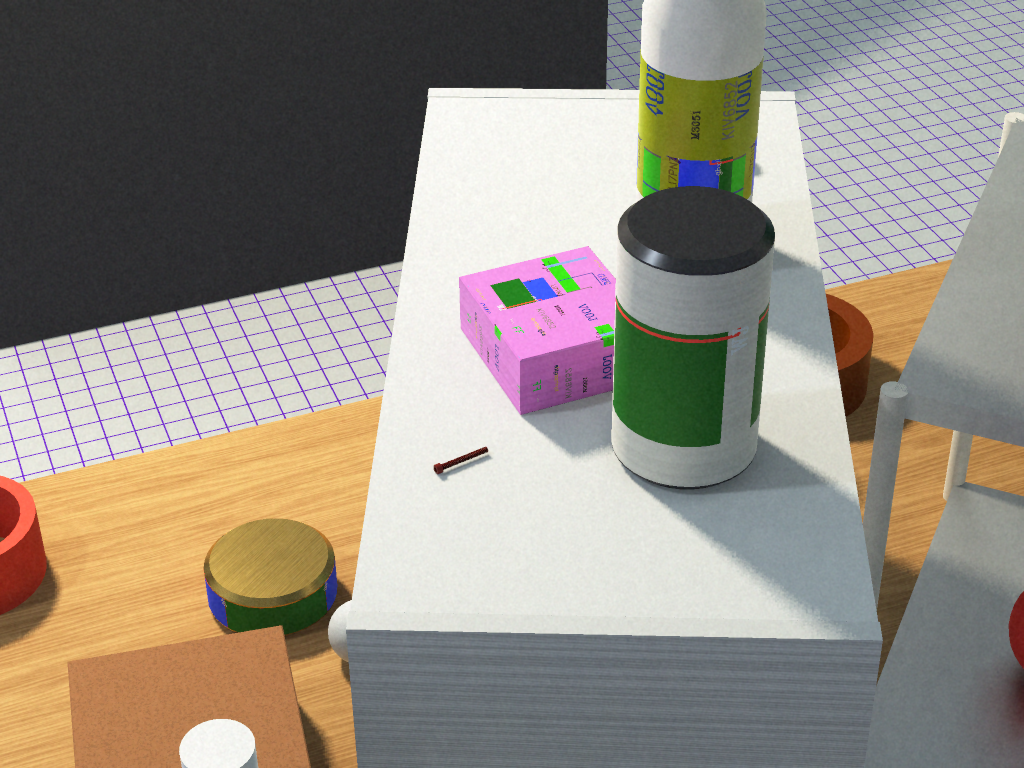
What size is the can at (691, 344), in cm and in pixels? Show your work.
Actual span ≈ 13.3 cm
Endpoints: (687, 488), (697, 186)
Apparent span = √((697 - 687)² + (488 - 186)²) = 302 px
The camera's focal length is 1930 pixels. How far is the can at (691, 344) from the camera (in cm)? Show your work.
Distance from the camera = focal length · actual span / apparent span = 1930 · 13.3 / 302 = 85.0 cm
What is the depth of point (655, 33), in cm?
91.9
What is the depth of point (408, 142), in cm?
263.9
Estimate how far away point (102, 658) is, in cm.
114.5
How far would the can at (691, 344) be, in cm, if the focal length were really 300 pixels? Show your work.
Distance from the camera = focal length · actual span / apparent span = 300 · 13.3 / 302 = 13.2 cm
